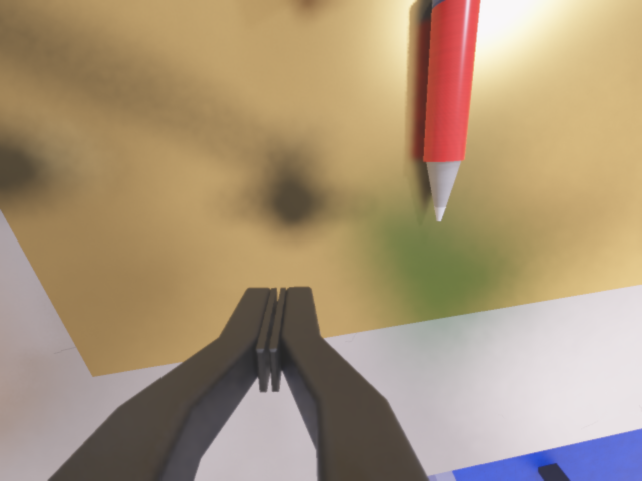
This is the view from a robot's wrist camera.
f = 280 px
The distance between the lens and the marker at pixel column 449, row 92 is 0.108 m.
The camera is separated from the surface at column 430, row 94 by 0.114 m.
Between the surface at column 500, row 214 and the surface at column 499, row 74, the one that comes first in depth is the surface at column 499, row 74.
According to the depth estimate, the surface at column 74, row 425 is 0.172 m from the camera.
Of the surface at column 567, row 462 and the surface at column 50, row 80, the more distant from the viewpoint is the surface at column 567, row 462.
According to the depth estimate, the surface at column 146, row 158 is 0.124 m from the camera.
